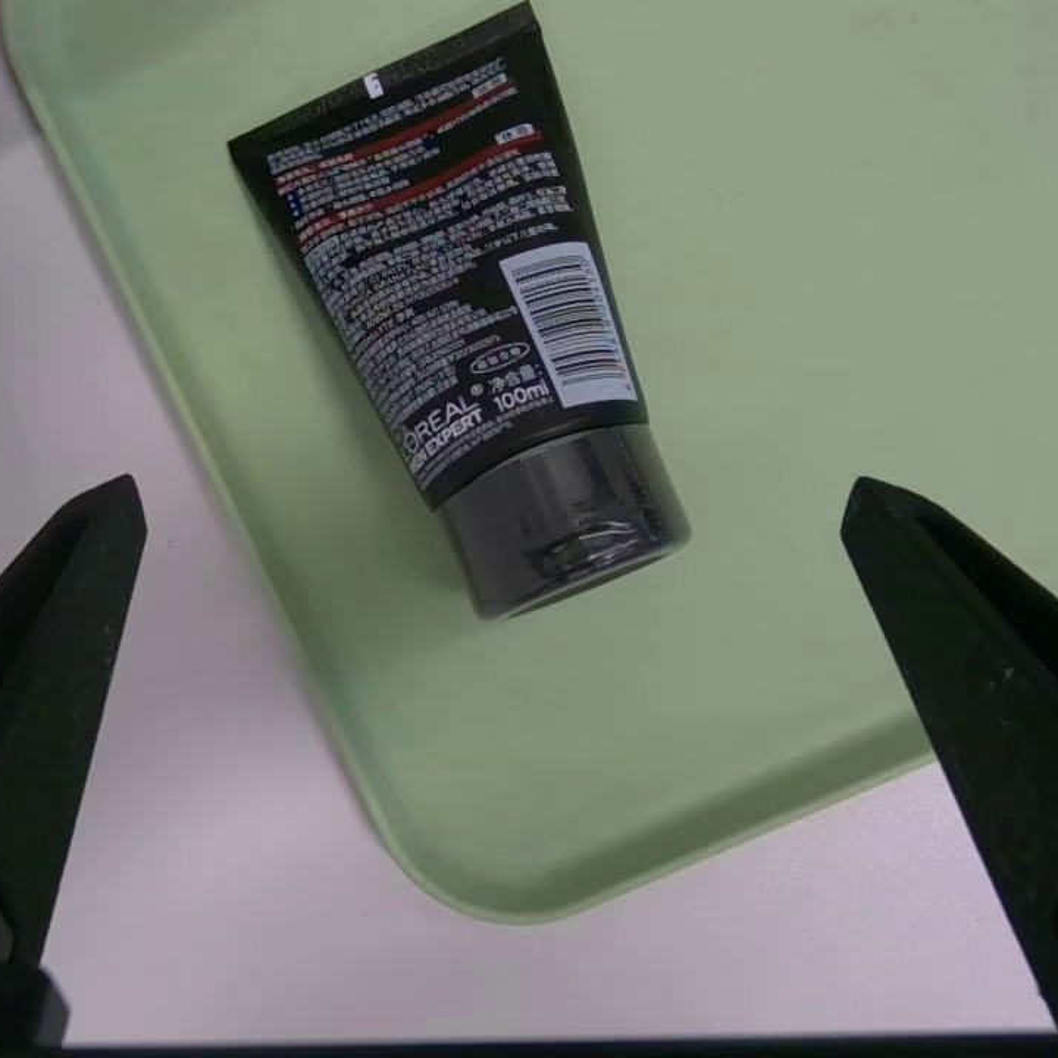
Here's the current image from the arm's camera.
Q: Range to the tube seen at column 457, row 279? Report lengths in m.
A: Estimated at 0.195 m.
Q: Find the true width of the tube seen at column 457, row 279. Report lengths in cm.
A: The tube seen at column 457, row 279: about 5.6 cm.
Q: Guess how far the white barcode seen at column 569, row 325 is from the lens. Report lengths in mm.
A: Estimated at 188 mm.
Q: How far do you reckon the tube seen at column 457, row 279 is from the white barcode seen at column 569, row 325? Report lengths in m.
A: About 0.025 m, straight-line.
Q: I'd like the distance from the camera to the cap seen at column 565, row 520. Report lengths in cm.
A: 18.2 cm or so.
